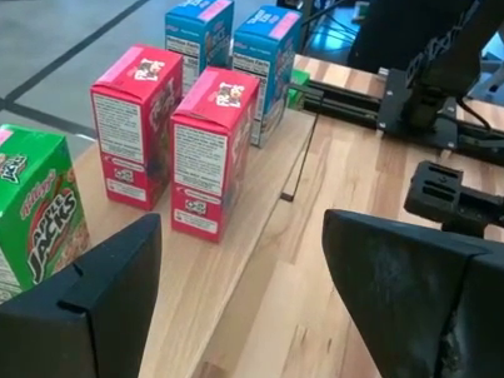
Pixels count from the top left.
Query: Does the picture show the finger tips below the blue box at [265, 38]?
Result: Yes.
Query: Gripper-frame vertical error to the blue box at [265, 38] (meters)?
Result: Just 0.035 meters up.
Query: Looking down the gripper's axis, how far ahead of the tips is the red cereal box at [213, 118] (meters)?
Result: 0.163 meters in the pointing direction.
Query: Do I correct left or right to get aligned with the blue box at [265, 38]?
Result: For the blue box at [265, 38], it's right.
